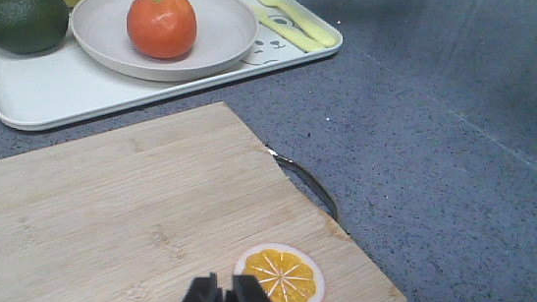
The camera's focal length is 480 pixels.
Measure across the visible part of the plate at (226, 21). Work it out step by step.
Real size ≈ 19.5 cm
Opposite edges: (73, 31), (257, 31)
Apparent size = 257 - 73 = 184 px
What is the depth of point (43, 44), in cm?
48.2
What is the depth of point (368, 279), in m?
0.317
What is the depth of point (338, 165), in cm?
41.9
